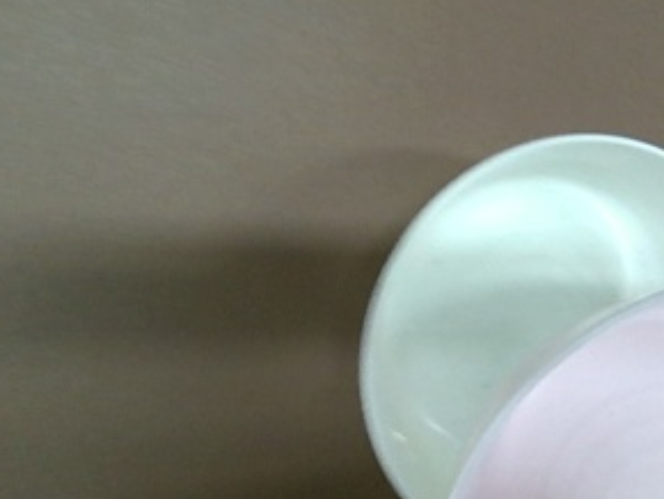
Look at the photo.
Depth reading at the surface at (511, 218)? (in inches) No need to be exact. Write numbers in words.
ten inches
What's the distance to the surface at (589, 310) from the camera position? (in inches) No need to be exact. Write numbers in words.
ten inches
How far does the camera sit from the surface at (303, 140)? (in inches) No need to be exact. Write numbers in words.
ten inches
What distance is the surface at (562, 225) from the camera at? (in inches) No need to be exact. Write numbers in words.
ten inches
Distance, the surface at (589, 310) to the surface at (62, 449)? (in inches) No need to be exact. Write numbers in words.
six inches
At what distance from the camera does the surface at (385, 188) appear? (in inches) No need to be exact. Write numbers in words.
ten inches
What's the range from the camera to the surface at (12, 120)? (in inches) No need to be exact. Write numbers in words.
ten inches
